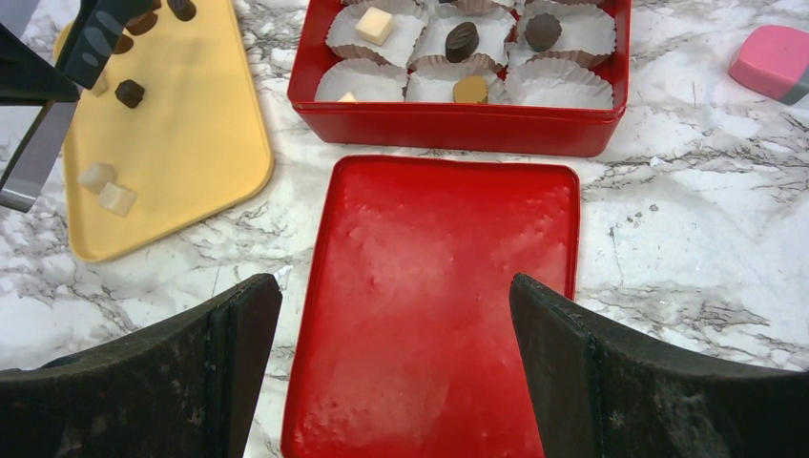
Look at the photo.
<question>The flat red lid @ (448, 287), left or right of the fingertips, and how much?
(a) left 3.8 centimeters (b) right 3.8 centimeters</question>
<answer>b</answer>
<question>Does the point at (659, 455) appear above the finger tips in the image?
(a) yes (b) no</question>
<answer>b</answer>
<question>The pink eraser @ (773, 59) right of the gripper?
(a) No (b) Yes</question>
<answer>b</answer>
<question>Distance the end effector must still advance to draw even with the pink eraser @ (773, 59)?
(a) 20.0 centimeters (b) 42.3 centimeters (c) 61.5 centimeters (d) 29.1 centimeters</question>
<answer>a</answer>
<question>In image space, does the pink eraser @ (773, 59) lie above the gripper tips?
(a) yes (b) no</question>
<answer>a</answer>
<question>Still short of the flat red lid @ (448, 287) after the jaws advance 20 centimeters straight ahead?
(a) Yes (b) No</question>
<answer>b</answer>
